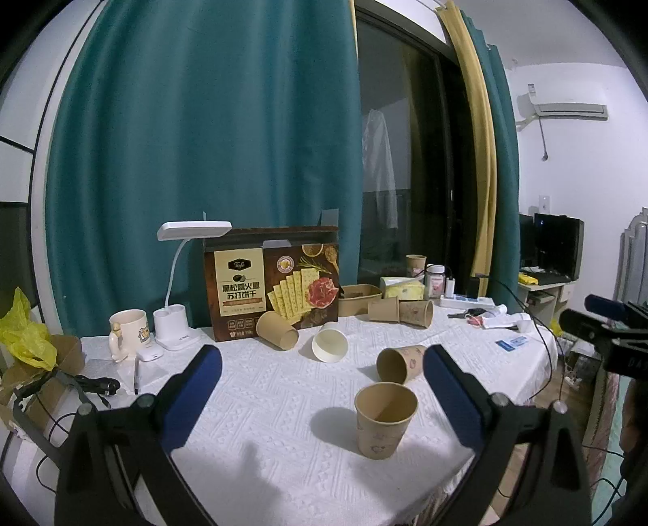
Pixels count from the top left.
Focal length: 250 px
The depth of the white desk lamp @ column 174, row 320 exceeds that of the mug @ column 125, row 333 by 10.5 centimetres.
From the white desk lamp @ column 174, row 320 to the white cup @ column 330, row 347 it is 36.2 centimetres.
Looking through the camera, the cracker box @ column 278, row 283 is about 57.3 centimetres away.
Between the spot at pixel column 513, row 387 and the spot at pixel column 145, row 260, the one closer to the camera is the spot at pixel column 513, row 387.
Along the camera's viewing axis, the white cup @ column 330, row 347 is 47.9 centimetres out.
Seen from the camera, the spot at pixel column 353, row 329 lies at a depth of 61.9 centimetres.
